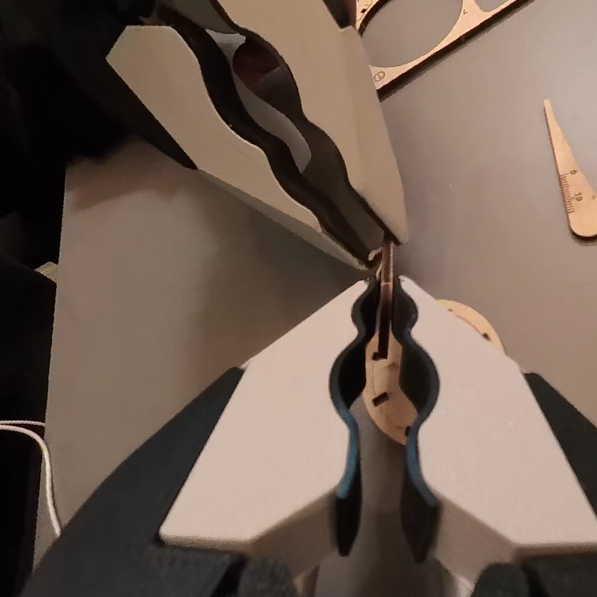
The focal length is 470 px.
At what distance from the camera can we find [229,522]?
0.068 meters

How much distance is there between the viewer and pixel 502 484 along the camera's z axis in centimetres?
6.5

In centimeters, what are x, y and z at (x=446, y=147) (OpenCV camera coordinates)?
(6.3, -6.2, 18.7)

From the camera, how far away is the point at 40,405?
0.944 feet

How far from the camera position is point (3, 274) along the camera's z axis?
318 mm

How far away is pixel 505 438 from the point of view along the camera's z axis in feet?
0.238

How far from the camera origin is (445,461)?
70 millimetres

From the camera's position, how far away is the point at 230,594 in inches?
2.37

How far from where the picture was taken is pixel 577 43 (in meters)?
0.168

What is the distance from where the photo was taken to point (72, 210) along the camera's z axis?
0.333 meters
